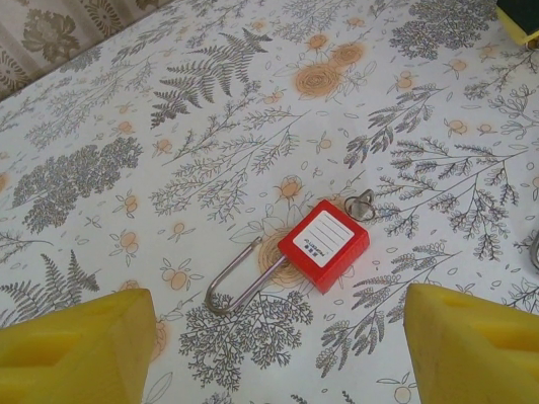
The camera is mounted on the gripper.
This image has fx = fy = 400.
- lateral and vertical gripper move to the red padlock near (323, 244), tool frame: 1.2 inches right, 3.2 inches down
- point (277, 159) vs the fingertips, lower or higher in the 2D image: higher
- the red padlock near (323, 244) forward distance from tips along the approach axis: 5.0 inches
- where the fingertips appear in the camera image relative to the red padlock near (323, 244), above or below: below
